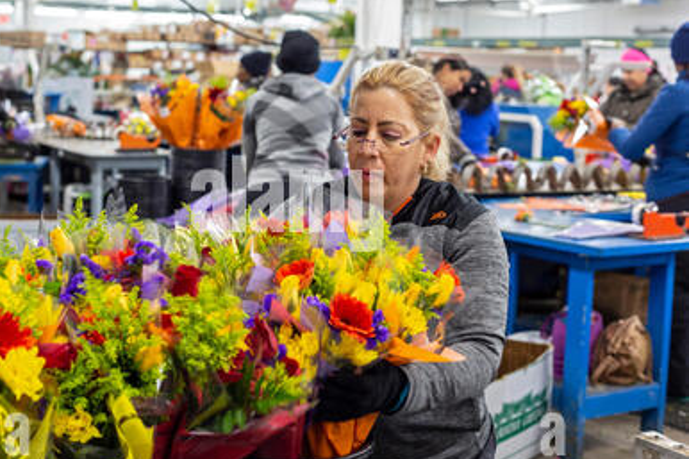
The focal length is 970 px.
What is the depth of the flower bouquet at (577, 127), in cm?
459.4
